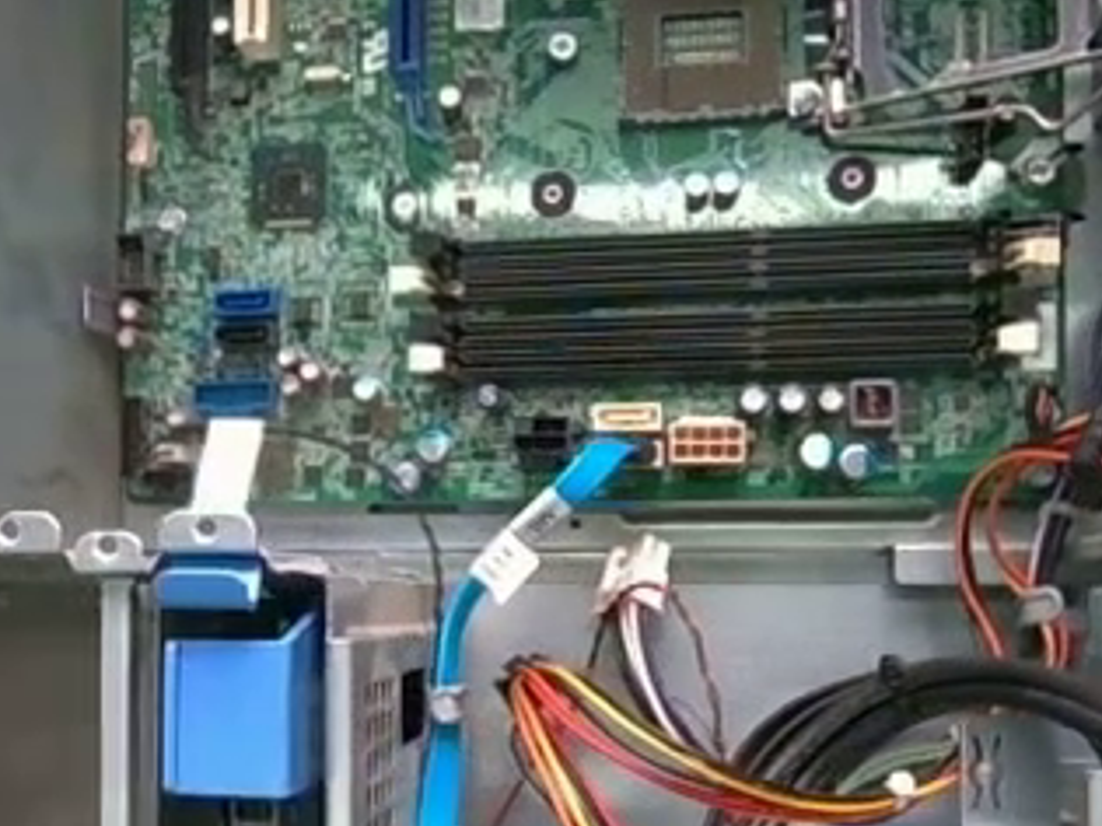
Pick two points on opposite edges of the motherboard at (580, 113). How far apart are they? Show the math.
Actual span ≈ 24.4 cm
Endpoints: (131, 113), (1079, 113)
Span in the image = 1079 - 131 = 948 px
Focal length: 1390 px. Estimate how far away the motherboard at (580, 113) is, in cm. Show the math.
Depth = focal length × actual span / span in the image = 1390 × 24.4 / 948 = 35.8 cm
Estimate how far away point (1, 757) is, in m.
0.33
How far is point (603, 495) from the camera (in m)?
0.36
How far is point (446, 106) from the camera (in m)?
0.36
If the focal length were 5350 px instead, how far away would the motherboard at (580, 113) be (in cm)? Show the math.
Depth = focal length × actual span / span in the image = 5350 × 24.4 / 948 = 137.7 cm
